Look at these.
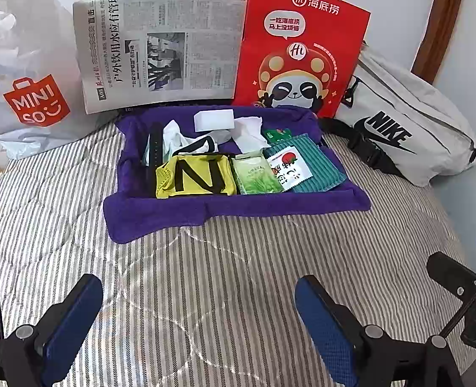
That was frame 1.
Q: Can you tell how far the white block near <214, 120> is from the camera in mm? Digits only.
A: 372
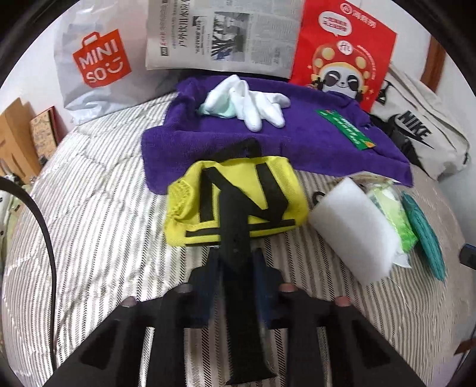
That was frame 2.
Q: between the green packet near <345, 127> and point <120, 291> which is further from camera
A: green packet near <345, 127>
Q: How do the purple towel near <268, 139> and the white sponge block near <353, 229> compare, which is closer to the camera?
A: white sponge block
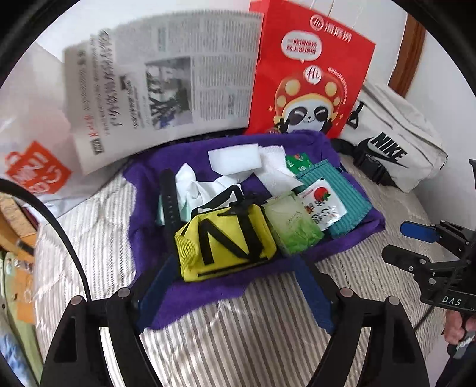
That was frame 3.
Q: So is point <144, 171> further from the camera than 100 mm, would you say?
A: Yes.
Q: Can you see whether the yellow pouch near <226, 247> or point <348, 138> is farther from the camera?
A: point <348, 138>
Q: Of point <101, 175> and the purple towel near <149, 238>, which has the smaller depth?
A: purple towel near <149, 238>
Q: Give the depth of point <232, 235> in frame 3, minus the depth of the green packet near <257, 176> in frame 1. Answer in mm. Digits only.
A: -164
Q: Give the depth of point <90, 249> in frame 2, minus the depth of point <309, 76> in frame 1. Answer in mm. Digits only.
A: -324
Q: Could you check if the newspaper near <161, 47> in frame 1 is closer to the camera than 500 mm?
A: Yes.
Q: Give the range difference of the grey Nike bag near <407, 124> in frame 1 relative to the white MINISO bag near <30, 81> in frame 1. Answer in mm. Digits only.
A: 191
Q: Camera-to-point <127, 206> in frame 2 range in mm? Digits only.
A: 145
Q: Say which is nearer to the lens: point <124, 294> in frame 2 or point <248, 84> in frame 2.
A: point <124, 294> in frame 2
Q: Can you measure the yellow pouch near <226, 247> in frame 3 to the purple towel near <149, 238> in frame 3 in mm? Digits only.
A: 87
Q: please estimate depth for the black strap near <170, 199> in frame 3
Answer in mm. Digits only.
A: 210
